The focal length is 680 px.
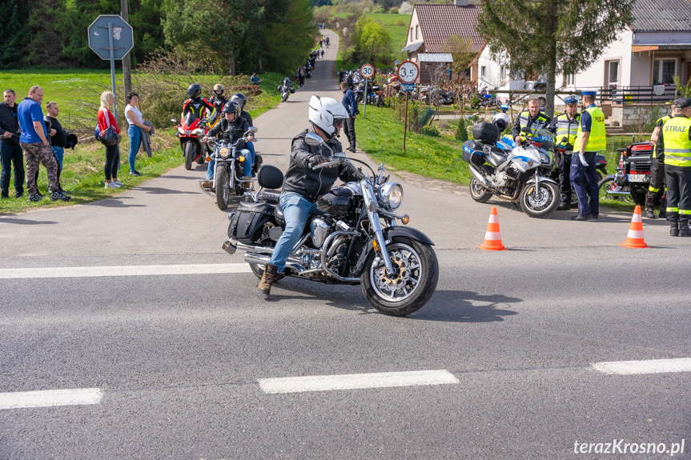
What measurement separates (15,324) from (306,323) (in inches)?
95.3

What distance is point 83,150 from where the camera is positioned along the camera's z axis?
781 inches

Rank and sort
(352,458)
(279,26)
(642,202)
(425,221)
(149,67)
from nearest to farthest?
(352,458) → (425,221) → (642,202) → (149,67) → (279,26)

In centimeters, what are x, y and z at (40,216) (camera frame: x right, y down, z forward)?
(-479, -21, 1066)

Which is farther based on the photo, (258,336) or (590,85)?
(590,85)

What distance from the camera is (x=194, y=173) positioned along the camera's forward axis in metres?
16.1

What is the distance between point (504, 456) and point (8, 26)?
79.2 m

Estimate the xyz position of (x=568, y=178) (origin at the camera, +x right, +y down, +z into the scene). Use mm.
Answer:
(4094, -957, 12484)

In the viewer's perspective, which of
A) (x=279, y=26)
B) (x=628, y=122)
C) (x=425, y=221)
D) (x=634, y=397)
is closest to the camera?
(x=634, y=397)

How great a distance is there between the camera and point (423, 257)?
5719 millimetres

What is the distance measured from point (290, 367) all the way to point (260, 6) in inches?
2250

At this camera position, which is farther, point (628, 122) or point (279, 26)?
point (279, 26)

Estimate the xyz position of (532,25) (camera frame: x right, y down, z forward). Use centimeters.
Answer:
(735, -805, 2664)

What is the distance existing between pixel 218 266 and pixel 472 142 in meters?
6.92

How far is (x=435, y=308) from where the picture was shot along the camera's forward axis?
630 centimetres

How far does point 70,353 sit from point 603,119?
966 centimetres

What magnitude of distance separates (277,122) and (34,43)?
54504mm

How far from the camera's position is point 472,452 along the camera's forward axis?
3672mm

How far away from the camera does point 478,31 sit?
27.8 m

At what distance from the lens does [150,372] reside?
15.4 ft

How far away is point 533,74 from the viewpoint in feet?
97.0

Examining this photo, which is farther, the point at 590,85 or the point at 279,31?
the point at 279,31

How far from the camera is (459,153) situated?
72.7ft
